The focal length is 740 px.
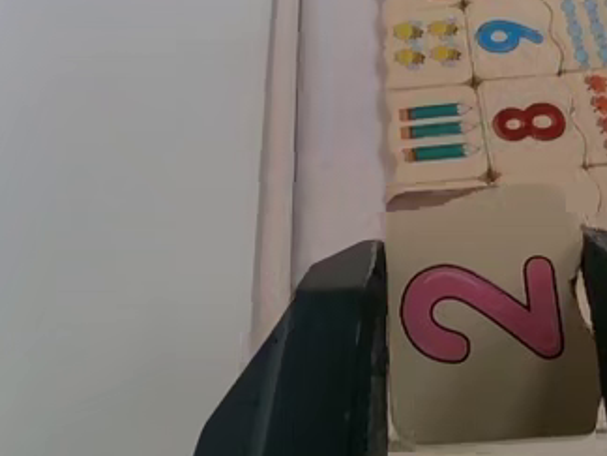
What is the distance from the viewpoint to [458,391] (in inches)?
3.65

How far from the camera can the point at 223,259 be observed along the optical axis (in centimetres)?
20.6

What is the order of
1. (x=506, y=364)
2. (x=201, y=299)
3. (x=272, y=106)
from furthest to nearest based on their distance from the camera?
(x=272, y=106) > (x=201, y=299) > (x=506, y=364)

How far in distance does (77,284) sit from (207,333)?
41 mm

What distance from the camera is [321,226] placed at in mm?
204

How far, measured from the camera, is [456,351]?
3.66 inches

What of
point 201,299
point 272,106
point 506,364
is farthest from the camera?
point 272,106

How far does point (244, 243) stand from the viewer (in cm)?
20.7

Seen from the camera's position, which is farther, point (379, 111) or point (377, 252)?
point (379, 111)

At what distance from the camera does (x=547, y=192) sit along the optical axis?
98mm

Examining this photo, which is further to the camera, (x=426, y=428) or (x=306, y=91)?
(x=306, y=91)

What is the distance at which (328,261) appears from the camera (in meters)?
0.094

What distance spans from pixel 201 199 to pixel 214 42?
0.065 m

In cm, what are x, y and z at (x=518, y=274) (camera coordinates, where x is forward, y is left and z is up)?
(9.4, -2.8, -0.6)

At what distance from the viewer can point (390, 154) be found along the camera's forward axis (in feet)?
0.696

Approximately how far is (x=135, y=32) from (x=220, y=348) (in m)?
0.126

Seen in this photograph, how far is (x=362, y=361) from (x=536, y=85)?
0.168 m

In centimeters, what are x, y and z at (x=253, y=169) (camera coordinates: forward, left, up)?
(22.0, 1.4, 1.7)

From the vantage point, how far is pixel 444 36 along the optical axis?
232 mm

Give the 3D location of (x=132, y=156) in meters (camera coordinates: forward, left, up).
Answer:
(0.232, 0.051, 0.022)

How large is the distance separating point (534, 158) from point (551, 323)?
11.9cm

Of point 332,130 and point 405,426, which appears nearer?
point 405,426
